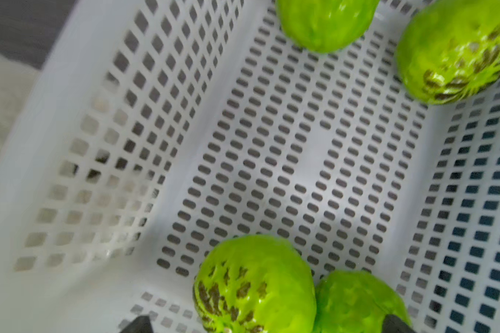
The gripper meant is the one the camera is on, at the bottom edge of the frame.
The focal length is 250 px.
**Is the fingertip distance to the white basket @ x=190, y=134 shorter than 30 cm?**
Yep.

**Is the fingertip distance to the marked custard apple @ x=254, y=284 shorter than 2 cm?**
Nope.

